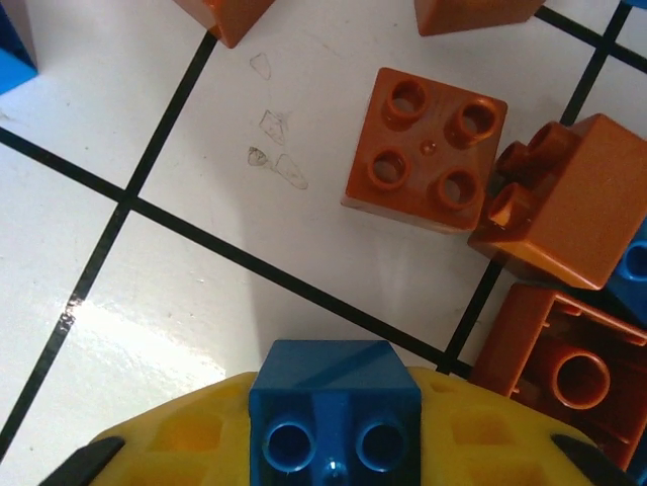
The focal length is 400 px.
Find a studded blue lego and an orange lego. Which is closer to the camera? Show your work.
Studded blue lego: pixel (336, 405), depth ≈ 6.8 cm
Orange lego: pixel (430, 137), depth ≈ 9.2 cm
Depths: 6.8 < 9.2
Closer to the camera: studded blue lego
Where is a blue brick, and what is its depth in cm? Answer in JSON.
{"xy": [628, 282], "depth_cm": 9.1}
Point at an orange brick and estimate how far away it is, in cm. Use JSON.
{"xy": [227, 19], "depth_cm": 10.0}
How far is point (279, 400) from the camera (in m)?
0.07
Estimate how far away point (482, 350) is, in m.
0.11
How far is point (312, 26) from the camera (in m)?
0.11
